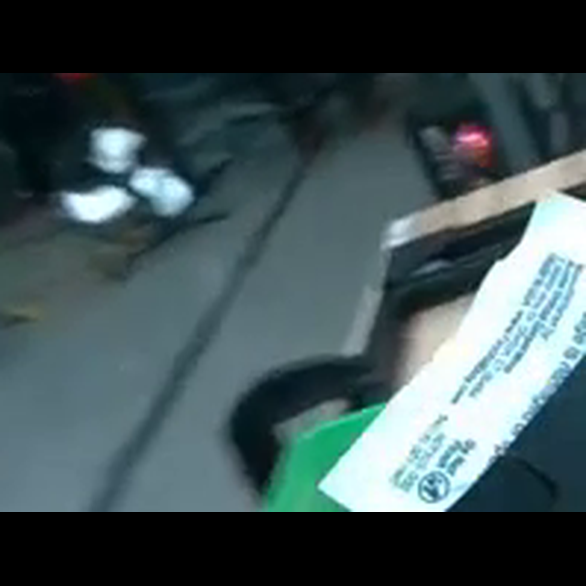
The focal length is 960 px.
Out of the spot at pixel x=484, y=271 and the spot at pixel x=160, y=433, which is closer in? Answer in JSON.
{"result": "spot at pixel x=484, y=271"}
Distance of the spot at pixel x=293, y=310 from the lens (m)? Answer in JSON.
{"result_m": 3.18}
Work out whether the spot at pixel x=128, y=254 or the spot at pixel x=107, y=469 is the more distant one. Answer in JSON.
{"result": "spot at pixel x=128, y=254"}
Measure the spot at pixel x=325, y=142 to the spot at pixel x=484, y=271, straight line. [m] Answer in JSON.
{"result_m": 4.08}
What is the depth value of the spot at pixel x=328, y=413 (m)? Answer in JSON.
{"result_m": 0.57}
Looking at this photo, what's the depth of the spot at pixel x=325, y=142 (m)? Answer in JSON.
{"result_m": 4.67}
